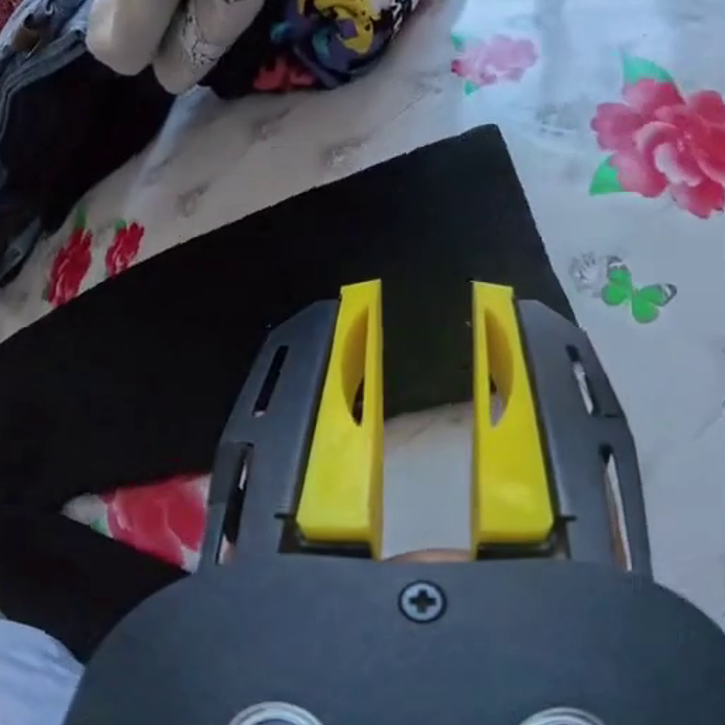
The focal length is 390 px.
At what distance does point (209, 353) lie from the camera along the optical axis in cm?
31.1

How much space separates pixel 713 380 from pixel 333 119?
1.177ft

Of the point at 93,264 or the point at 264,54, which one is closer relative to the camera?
the point at 264,54

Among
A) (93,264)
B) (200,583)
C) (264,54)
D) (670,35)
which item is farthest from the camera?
(93,264)

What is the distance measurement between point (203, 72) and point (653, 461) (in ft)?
1.628

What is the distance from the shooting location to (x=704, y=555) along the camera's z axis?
156mm

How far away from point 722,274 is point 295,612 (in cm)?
26.9

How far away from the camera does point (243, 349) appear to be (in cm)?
29.8

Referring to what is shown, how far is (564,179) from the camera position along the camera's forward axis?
0.724ft

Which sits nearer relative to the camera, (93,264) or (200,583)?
(200,583)

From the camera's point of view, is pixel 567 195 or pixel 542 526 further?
pixel 567 195

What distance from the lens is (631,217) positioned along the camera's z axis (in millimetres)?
199

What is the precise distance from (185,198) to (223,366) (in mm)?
210

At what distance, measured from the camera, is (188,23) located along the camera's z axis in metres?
0.247

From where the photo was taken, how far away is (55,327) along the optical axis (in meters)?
0.440

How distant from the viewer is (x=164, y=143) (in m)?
0.435

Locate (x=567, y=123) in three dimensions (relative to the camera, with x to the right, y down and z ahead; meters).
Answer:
(0.147, -0.169, 0.224)

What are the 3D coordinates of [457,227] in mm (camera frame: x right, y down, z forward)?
(62, -87, 242)

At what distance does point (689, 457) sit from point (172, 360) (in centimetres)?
38.2

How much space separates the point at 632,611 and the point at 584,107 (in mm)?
311

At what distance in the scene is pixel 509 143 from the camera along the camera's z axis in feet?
0.790

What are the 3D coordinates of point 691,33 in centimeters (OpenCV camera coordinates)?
(28.5, -27.6, 18.3)

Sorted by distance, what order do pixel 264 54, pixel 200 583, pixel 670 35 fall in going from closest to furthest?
pixel 200 583 → pixel 670 35 → pixel 264 54
